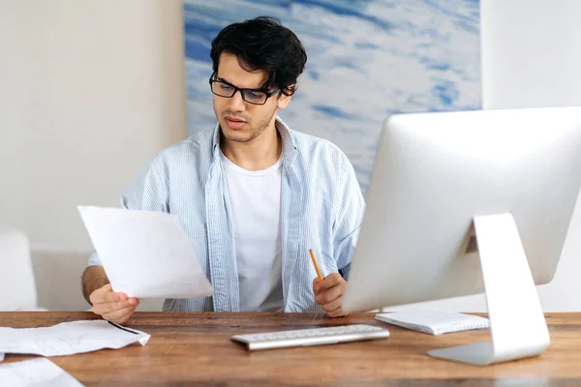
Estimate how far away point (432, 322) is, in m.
1.600
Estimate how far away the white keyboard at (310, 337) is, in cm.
142.7
